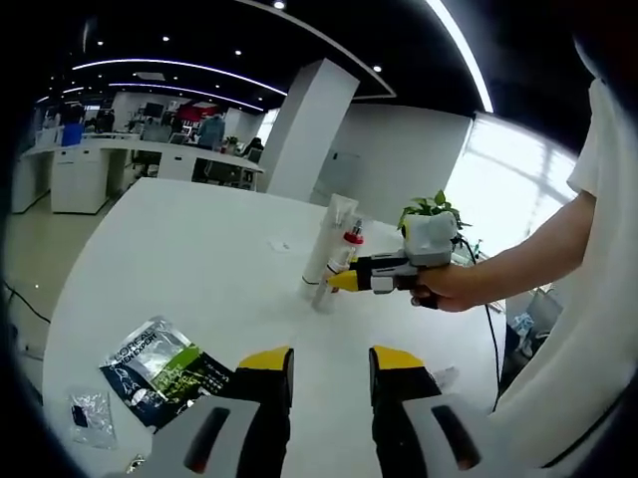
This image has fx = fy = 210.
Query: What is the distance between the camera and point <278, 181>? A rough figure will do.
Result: 2.51 metres
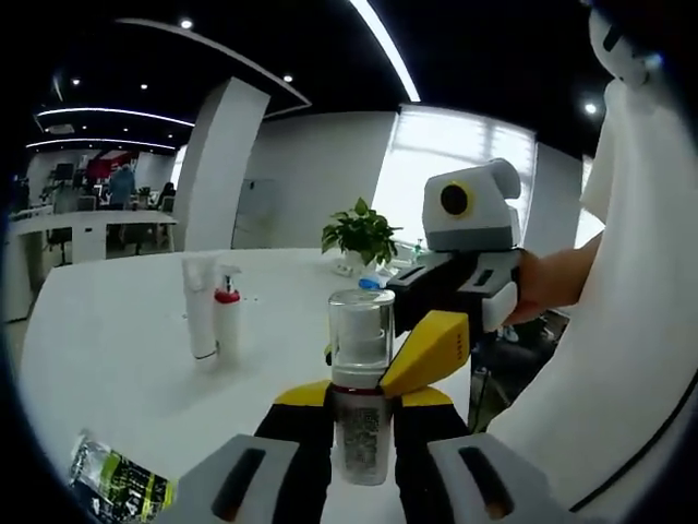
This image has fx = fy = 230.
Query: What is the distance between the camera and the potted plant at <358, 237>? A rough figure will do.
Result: 1.06 metres
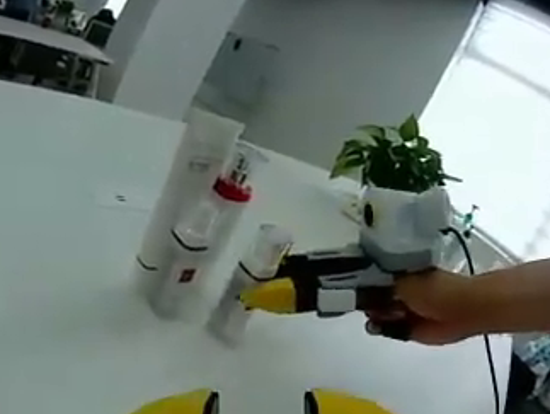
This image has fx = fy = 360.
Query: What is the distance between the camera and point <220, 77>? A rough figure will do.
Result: 3.32 metres
